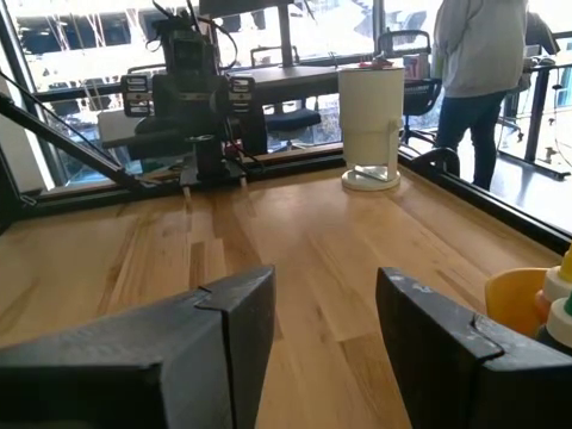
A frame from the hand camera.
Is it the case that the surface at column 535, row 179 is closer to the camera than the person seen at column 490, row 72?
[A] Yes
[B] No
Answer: [B] No
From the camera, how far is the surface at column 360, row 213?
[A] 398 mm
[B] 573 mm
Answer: [B] 573 mm
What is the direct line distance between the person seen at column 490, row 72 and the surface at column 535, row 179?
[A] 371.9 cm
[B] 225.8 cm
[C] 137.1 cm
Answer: [C] 137.1 cm
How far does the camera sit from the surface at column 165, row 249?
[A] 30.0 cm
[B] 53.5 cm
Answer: [B] 53.5 cm
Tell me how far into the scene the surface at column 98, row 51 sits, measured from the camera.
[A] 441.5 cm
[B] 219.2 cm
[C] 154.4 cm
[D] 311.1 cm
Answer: [D] 311.1 cm
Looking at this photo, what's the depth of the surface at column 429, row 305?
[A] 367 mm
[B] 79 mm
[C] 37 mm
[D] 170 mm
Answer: [B] 79 mm
